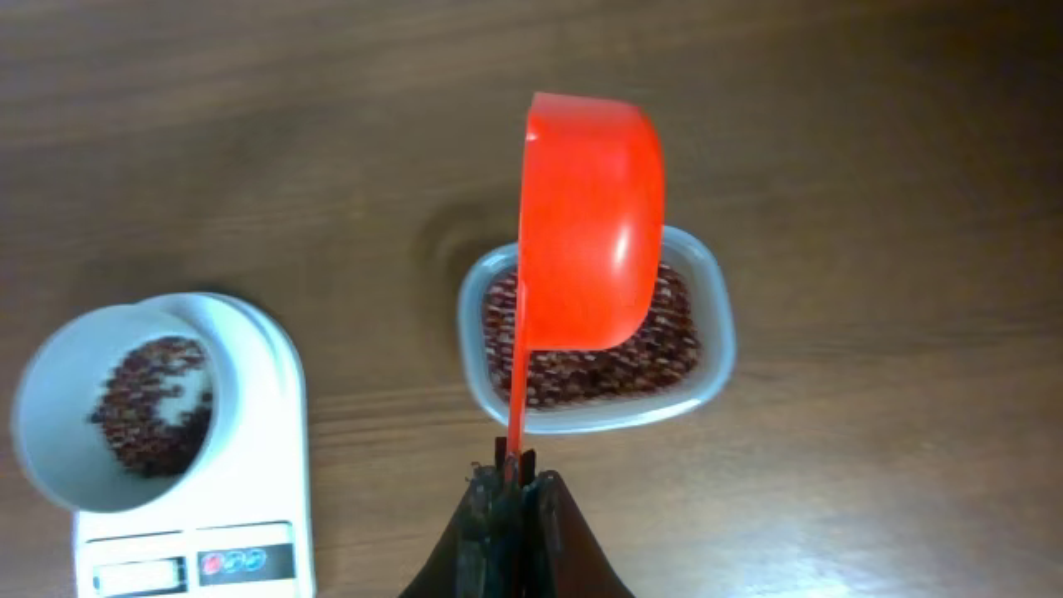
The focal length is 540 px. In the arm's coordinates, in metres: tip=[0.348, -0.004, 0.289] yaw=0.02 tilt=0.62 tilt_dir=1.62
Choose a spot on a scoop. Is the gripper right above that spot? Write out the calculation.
Scoop: pixel (592, 190)
Spot straight below the gripper: (536, 433)
Gap right in the picture ≈ 0.011 m
Gap up in the picture ≈ 0.054 m
Picture right, in the arm's axes = (cos(yaw), sin(yaw)) = (cos(0.02), sin(0.02)) = (1.000, 0.020)
Picture up, in the arm's axes = (-sin(yaw), cos(yaw)) = (-0.020, 1.000)
Move = gap right * picture right + gap up * picture up = 0.011 * (1.000, 0.020) + 0.054 * (-0.020, 1.000) = (0.010, 0.054) m
Goal = tip + move = (0.348, -0.004) + (0.010, 0.054) = (0.358, 0.050) m
Distance to move = sqrt(0.010^2 + 0.054^2) = 0.055 m
Lined up (within 0.02 m)? 0.055 >= 0.02, so no
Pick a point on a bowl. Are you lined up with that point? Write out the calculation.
Bowl: pixel (577, 417)
Spot straight below the gripper: (536, 433)
Gap right in the picture ≈ 0.024 m
Gap up in the picture ≈ 0.009 m
Picture right, in the arm's axes = (cos(yaw), sin(yaw)) = (cos(0.02), sin(0.02)) = (1.000, 0.020)
Picture up, in the arm's axes = (-sin(yaw), cos(yaw)) = (-0.020, 1.000)
Move = gap right * picture right + gap up * picture up = 0.024 * (1.000, 0.020) + 0.009 * (-0.020, 1.000) = (0.024, 0.009) m
Goal = tip + move = (0.348, -0.004) + (0.024, 0.009) = (0.372, 0.005) m
Distance to move = sqrt(0.024^2 + 0.009^2) = 0.026 m
Lined up (within 0.02 m)? 0.026 >= 0.02, so no
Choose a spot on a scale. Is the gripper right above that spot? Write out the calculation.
Scale: pixel (216, 540)
Spot straight below the gripper: (536, 433)
Gap right in the picture ≈ -0.216 m
Gap up in the picture ≈ -0.076 m
Picture right, in the arm's axes = (cos(yaw), sin(yaw)) = (cos(0.02), sin(0.02)) = (1.000, 0.020)
Picture up, in the arm's axes = (-sin(yaw), cos(yaw)) = (-0.020, 1.000)
Move = gap right * picture right + gap up * picture up = -0.216 * (1.000, 0.020) + (-0.076) * (-0.020, 1.000) = (-0.214, -0.080) m
Goal = tip + move = (0.348, -0.004) + (-0.214, -0.080) = (0.134, -0.084) m
Distance to move = sqrt((-0.214)^2 + (-0.080)^2) = 0.228 m
Lined up (within 0.02 m)? 0.228 >= 0.02, so no
